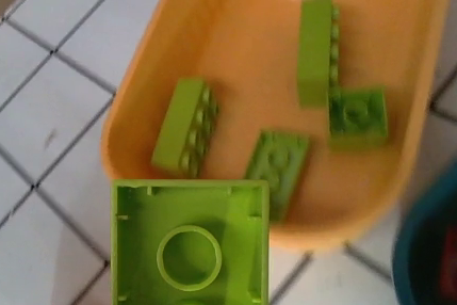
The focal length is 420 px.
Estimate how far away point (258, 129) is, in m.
0.282
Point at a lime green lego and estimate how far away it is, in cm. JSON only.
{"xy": [189, 238], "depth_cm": 8.3}
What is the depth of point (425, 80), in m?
0.190
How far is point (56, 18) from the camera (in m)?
0.414
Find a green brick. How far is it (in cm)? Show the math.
Location: (278, 158)
Endpoints: (249, 165), (298, 181)
Size in pixels = √((298 − 249)² + (181 − 165)²) = 52 px
Actual size ≈ 3.2 cm
Distance from the camera = focal length × actual size ÷ size in pixels = 420 × 3.2 ÷ 52 = 25.8 cm
